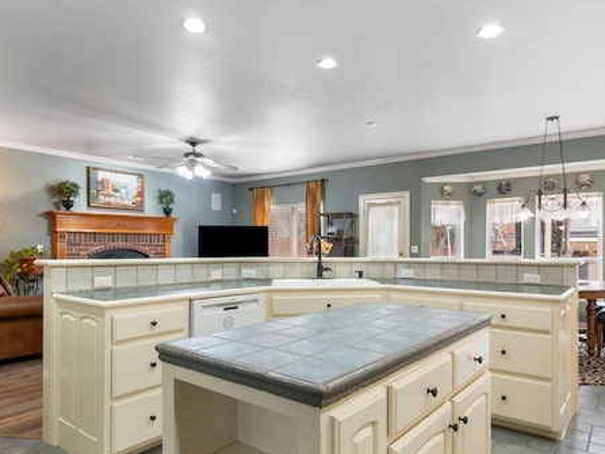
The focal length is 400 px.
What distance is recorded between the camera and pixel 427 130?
4.65 m

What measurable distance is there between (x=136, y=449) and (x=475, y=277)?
2557mm

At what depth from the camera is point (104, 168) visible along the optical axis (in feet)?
21.5

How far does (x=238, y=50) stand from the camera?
2.82 metres

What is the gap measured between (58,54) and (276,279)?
2250mm

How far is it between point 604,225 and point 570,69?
3.59 m

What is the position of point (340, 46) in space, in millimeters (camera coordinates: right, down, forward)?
(261, -1210, 2732)

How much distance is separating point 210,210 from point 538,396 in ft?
21.8

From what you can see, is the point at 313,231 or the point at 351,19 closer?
the point at 351,19

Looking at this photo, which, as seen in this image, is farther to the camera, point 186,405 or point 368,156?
point 368,156

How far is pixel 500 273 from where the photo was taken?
299cm

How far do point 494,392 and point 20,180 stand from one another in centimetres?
628

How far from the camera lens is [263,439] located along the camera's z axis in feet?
3.90

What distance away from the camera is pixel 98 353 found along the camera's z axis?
207cm

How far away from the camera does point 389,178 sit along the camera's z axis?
6196 mm

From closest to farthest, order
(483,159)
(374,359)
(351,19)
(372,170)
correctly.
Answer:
(374,359)
(351,19)
(483,159)
(372,170)

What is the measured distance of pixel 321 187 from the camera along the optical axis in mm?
6981

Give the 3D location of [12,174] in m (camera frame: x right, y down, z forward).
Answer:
(-3.92, -0.71, 5.68)

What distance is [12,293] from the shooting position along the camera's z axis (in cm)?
534

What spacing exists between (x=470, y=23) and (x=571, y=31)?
2.12ft

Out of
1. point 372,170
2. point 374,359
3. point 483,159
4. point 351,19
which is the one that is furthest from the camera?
point 372,170

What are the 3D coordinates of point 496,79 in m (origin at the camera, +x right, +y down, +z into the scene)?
(1.55, -1.18, 3.17)
